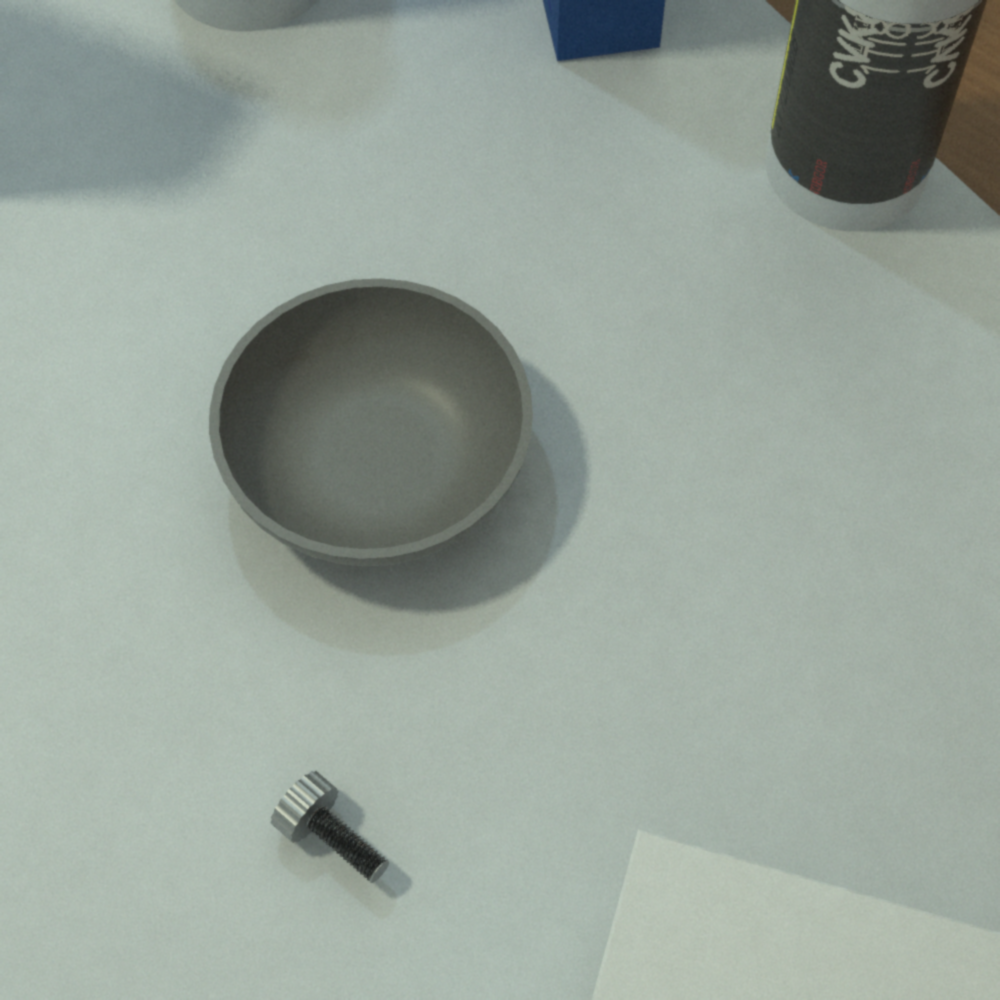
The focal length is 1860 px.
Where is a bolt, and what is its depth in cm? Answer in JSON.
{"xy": [317, 818], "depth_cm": 51.1}
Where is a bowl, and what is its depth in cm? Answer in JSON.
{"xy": [371, 421], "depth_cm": 58.0}
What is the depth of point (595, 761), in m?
0.532
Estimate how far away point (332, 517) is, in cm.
56.4
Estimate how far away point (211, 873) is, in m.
0.517
